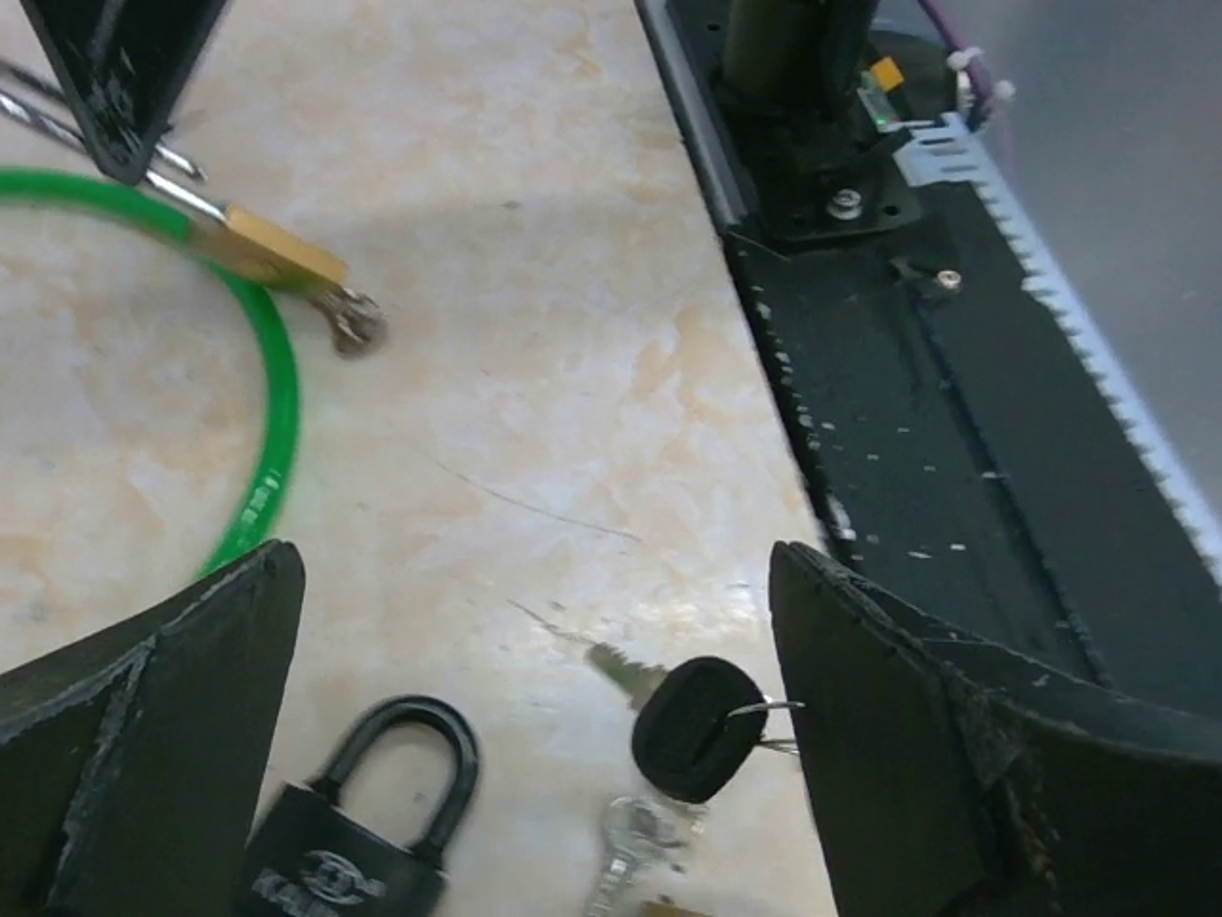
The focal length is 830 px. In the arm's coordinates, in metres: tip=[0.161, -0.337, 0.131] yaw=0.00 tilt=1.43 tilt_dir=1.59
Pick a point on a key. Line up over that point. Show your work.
Key: pixel (640, 835)
Where the gripper would land: (565, 730)
Offset right in the image ≈ 0.021 m
Offset up in the image ≈ -0.029 m
Image right, in the arm's axes = (cos(yaw), sin(yaw)) = (cos(0.00), sin(0.00)) = (1.000, 0.000)
Image up, in the arm's axes = (-sin(yaw), cos(yaw)) = (0.000, 1.000)
Move = offset right · image right + offset up · image up = 0.021 · (1.000, 0.000) + (-0.029) · (0.000, 1.000) = (0.021, -0.029) m
New position = tip + move = (0.161, -0.337) + (0.021, -0.029) = (0.182, -0.366) m
Length of the move = √(0.021² + (-0.029)²) = 0.036 m
Lined up before the move (within 0.02 m)? 0.036 ≥ 0.02, so no
